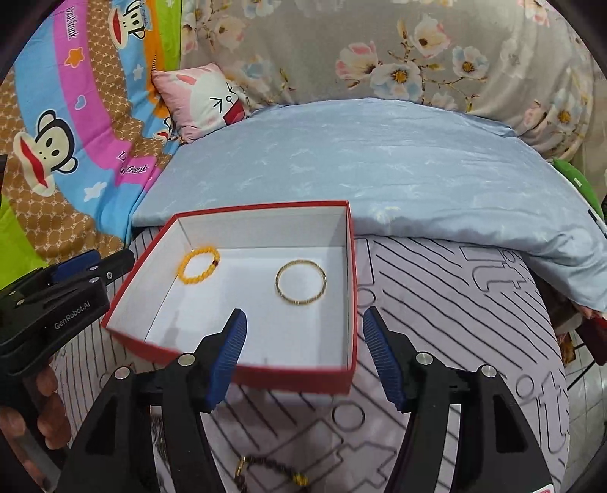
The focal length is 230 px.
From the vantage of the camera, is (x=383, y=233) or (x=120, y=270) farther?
(x=383, y=233)

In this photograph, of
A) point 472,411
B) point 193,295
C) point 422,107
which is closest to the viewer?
point 472,411

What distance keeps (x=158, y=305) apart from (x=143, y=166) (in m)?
0.425

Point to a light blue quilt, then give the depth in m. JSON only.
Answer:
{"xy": [379, 163], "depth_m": 0.392}

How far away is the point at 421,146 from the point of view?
45.6 centimetres

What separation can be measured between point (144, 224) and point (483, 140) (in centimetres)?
98.6

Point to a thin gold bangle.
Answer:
(301, 287)

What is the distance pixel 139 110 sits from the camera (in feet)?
1.712

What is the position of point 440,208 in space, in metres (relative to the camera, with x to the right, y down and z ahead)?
(0.183, -0.063, 0.276)

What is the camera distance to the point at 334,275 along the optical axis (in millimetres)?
260

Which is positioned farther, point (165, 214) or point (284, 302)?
point (165, 214)

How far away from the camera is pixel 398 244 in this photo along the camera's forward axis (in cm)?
27.9

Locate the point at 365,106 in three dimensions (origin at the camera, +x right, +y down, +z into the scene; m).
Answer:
(0.232, -0.569, 0.750)

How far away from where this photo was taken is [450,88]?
25.41 inches

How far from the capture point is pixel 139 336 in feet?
0.674

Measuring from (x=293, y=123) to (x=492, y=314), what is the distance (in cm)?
72.8

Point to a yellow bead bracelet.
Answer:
(198, 264)

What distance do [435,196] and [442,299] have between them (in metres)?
0.164

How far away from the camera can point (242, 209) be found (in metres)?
0.272

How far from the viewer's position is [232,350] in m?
0.094
